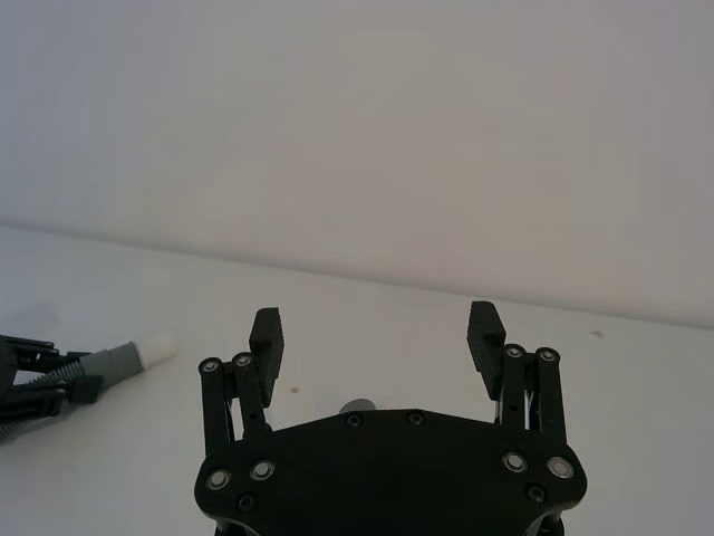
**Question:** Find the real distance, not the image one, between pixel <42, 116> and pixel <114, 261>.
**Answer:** About 17.3 centimeters

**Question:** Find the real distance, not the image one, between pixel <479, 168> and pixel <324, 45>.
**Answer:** About 16.9 centimeters

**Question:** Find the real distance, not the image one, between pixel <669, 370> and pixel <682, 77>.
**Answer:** About 22.7 centimeters

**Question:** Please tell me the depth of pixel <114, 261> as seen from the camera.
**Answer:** About 49.5 centimeters

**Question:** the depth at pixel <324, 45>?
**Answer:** About 36.5 centimeters

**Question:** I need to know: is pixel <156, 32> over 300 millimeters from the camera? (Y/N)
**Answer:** Y

